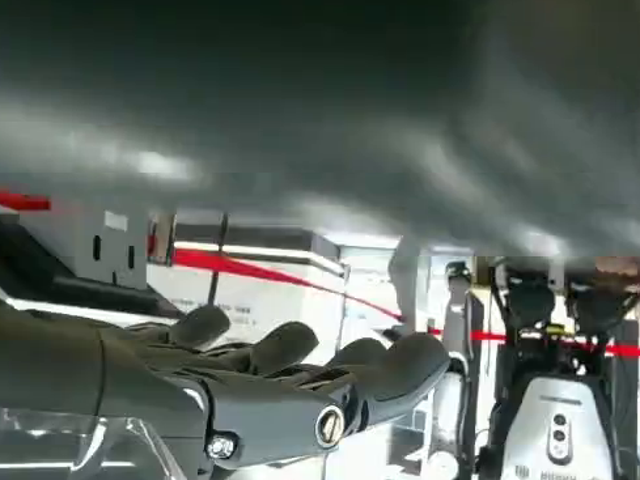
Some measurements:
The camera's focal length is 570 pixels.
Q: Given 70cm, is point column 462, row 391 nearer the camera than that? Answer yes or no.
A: No.
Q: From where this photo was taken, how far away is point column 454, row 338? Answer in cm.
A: It's roughly 173.9cm from the lens.
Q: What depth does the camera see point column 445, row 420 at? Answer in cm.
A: It's about 169.2cm away.
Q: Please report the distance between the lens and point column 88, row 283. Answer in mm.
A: I'd estimate 975mm.
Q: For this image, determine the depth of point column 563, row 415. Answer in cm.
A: The camera is 156.5cm from point column 563, row 415.
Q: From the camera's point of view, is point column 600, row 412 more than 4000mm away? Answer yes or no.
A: No.
